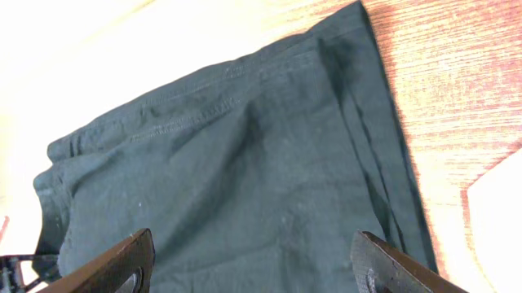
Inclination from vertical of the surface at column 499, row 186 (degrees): 75°
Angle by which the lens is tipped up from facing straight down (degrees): 29°
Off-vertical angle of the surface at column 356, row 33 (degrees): 89°
